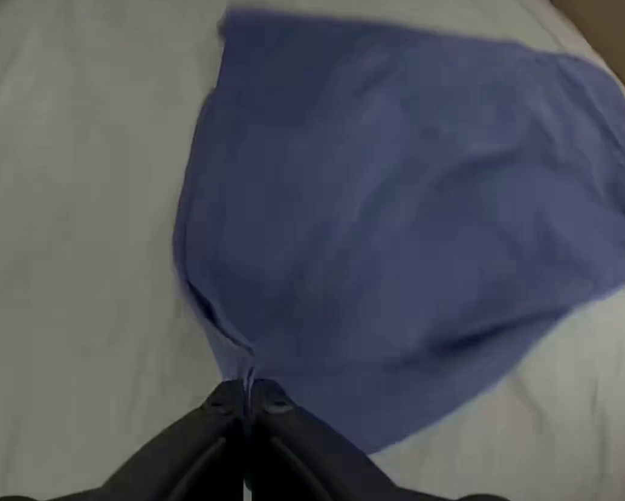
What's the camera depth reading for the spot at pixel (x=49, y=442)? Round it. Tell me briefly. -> Depth: 11 cm.
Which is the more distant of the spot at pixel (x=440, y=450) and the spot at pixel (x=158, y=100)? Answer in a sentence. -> The spot at pixel (x=158, y=100) is more distant.
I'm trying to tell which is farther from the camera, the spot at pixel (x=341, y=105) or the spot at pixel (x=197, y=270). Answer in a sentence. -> It's the spot at pixel (x=341, y=105).
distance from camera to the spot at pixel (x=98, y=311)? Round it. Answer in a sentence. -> The depth is 14 cm.
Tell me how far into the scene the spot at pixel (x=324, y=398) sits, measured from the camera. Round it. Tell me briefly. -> Somewhere near 16 cm.
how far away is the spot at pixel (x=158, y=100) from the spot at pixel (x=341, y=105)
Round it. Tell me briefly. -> approx 13 cm
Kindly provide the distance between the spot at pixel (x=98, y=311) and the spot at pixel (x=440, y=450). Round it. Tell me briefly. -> Around 19 cm, point to point.
